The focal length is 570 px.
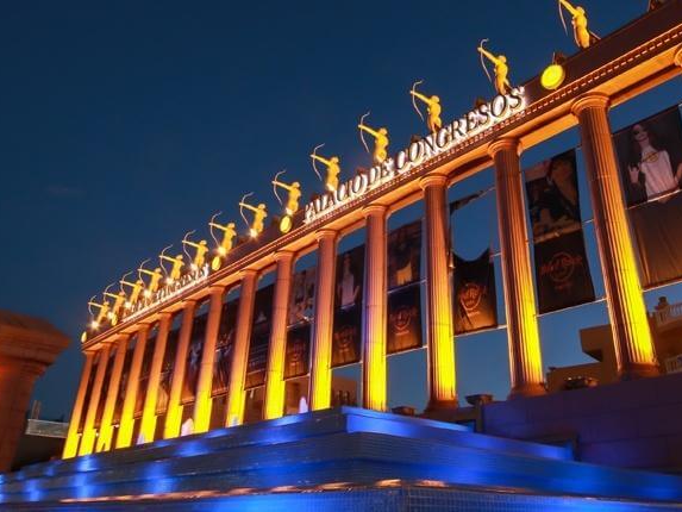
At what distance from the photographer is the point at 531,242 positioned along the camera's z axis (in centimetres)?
1279

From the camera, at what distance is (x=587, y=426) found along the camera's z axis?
31.5 feet

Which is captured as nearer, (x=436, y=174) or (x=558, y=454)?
(x=558, y=454)

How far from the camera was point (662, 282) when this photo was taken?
10033mm

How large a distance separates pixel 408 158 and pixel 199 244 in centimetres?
1315

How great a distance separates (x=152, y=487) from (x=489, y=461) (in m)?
4.41

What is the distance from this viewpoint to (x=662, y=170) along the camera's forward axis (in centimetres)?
1062

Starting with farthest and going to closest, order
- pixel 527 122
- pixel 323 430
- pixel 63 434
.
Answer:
1. pixel 63 434
2. pixel 527 122
3. pixel 323 430

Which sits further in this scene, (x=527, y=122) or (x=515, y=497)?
(x=527, y=122)

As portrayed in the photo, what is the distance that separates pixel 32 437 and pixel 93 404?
19584 millimetres

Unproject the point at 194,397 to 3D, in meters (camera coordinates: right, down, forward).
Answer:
(-5.58, 5.45, 22.57)

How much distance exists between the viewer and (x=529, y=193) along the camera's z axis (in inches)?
515

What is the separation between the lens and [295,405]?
99.7 ft

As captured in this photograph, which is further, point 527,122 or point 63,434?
point 63,434

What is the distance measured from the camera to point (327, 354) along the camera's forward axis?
1746 centimetres

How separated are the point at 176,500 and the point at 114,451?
8.26m

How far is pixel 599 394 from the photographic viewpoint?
31.6ft

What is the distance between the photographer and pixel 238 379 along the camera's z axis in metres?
20.7

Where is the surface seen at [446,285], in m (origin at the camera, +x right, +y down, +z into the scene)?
(2.71, 0.74, 14.21)

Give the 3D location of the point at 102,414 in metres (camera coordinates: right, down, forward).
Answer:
(-11.73, 7.91, 29.56)

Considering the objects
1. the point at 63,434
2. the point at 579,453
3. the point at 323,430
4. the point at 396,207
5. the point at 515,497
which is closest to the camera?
the point at 515,497

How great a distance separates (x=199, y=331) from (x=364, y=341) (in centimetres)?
1070

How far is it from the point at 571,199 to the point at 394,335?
19.6 feet
